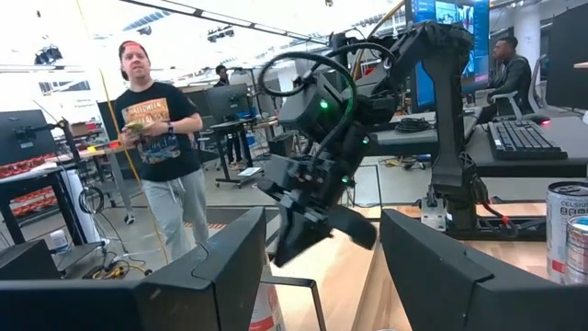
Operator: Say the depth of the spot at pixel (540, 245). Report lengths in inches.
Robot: I'd say 21.8in.
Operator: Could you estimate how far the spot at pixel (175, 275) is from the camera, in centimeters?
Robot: Looks like 6.0cm.
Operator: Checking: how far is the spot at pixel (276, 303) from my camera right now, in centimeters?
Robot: Its depth is about 30.1cm.
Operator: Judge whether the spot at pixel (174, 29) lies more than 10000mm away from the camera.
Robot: no
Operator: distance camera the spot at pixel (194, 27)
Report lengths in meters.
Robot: 5.241m or so.
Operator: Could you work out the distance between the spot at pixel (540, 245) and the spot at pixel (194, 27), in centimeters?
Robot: Somewhere around 584.2cm.
